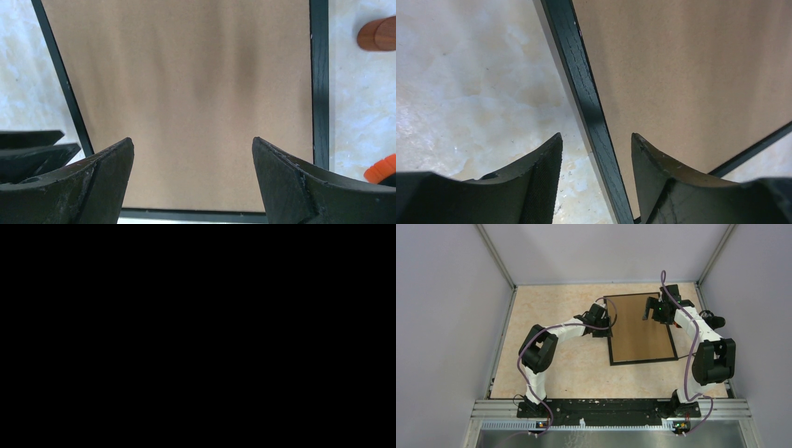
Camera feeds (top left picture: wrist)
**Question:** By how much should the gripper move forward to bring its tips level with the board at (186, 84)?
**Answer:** 11.4 cm.

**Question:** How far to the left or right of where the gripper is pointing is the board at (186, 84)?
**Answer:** 1.0 cm left.

